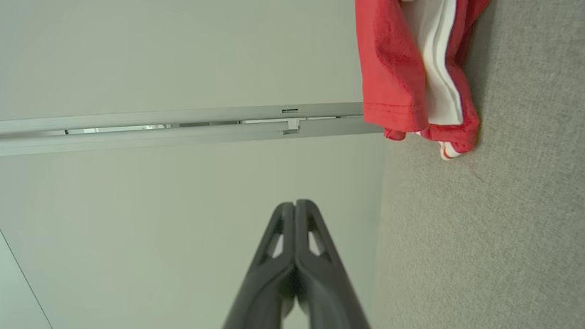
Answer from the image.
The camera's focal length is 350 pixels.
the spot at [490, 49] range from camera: 18.8 cm
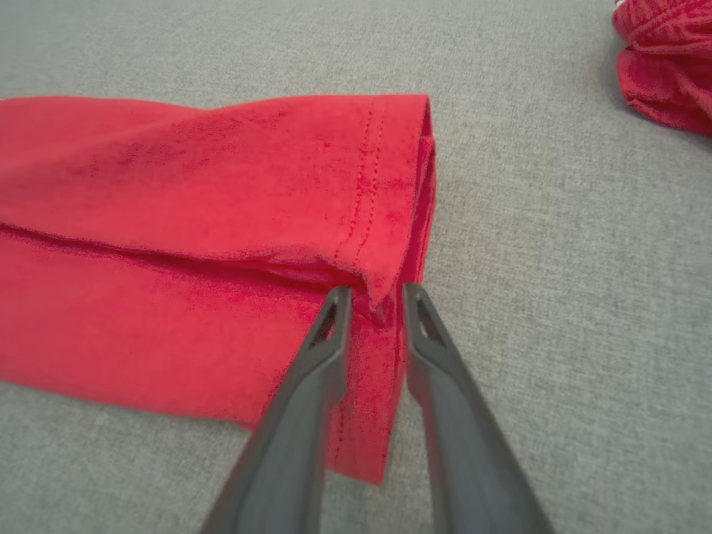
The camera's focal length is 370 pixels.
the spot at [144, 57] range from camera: 22.1 cm
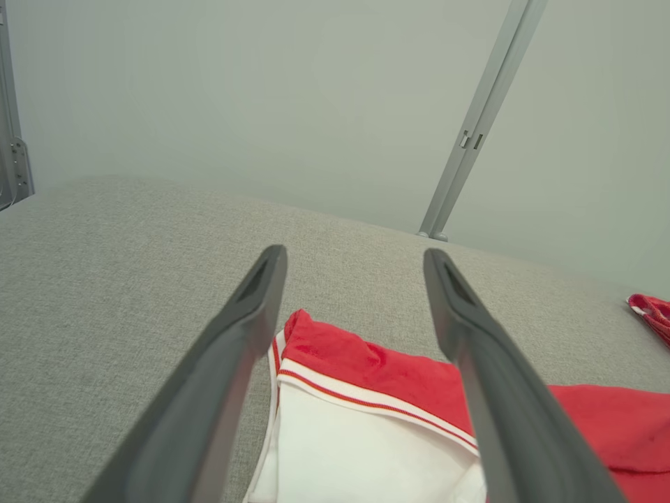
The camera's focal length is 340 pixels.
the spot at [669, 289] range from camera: 92.8 cm
